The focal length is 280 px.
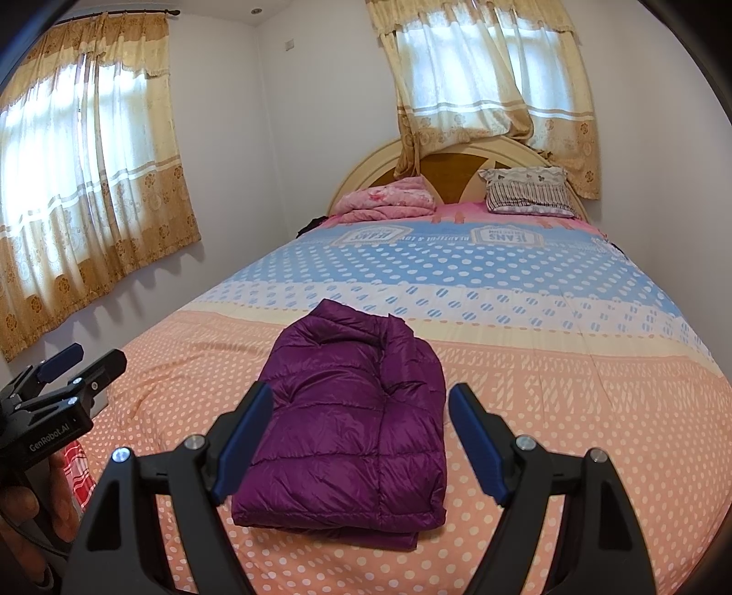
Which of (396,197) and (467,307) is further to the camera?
(396,197)

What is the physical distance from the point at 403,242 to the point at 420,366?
0.794 metres

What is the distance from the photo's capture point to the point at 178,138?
1.294 m

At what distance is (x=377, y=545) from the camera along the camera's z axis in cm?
20.1

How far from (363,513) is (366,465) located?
0.046 metres

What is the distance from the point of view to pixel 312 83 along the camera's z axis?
1661mm

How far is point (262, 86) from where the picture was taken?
5.846ft

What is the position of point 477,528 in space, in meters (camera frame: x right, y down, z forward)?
(0.118, 0.212, 0.196)

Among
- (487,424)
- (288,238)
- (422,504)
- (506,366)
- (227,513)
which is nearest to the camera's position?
(487,424)

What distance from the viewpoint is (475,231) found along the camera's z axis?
3.496 ft

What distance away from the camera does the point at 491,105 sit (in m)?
1.246

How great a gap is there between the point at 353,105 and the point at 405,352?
2.077 meters

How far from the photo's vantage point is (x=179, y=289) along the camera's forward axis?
1579 mm

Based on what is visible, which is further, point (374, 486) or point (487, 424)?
point (374, 486)

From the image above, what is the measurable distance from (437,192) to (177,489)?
78.59 inches

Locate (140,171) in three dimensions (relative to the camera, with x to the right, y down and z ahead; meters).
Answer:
(-1.269, -0.824, 1.116)

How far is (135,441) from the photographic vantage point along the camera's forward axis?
0.350 meters
